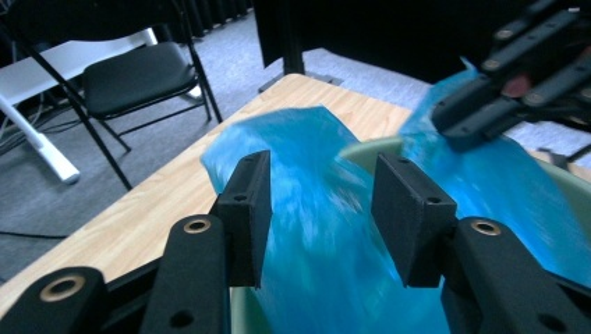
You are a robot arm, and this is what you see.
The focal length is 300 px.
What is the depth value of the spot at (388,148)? The spot at (388,148) sits about 0.21 m away.
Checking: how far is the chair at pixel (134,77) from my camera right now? That's 1.06 m.
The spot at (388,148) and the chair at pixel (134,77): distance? It comes to 1.11 m.
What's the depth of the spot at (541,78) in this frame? 0.19 m, roughly.
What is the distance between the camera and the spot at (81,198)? 1.29 m or so.
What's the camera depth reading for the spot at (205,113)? Roughly 1.62 m from the viewpoint.
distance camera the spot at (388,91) Roughly 1.58 m.
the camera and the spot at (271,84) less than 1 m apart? no
